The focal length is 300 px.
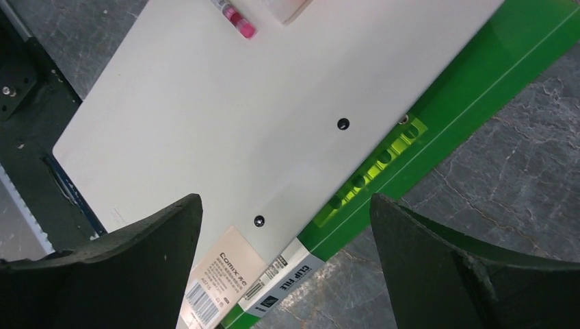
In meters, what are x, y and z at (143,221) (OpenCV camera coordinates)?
(-0.051, 0.020, 0.104)

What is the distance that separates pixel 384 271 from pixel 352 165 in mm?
74

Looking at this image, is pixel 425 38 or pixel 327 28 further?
pixel 327 28

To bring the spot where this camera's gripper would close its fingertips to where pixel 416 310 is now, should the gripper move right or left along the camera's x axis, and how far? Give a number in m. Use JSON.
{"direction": "right", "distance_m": 0.044}

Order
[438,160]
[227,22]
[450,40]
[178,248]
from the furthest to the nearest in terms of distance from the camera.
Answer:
[227,22], [438,160], [450,40], [178,248]

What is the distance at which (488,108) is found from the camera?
0.189 metres

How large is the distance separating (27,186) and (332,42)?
329 mm

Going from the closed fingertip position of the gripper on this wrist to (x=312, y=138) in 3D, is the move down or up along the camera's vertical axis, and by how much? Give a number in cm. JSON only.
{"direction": "up", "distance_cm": 3.5}

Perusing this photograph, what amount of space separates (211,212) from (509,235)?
8.02 inches

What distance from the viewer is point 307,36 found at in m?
0.206

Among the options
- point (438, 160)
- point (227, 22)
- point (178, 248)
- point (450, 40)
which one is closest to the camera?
point (178, 248)

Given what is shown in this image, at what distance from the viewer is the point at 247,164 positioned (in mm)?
212

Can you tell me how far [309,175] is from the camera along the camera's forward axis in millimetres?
195

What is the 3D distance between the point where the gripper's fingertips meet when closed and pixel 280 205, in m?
0.052

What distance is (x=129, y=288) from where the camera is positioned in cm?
8.2

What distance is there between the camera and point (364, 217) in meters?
0.209

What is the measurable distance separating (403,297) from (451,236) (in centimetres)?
3.3

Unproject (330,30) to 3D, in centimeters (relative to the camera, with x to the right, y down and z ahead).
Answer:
(2.8, -9.2, 20.1)

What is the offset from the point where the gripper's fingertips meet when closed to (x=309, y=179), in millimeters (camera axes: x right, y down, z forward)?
(15, -8, 46)

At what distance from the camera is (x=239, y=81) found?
22.1 centimetres

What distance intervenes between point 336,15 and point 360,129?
0.081 m

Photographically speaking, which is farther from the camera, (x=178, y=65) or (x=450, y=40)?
(x=178, y=65)

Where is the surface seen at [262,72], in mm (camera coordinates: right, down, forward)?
(-19, -67, 215)

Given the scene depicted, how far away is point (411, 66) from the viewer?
0.180m

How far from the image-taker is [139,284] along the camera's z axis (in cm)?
8.7

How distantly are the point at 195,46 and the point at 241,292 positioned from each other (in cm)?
19.1
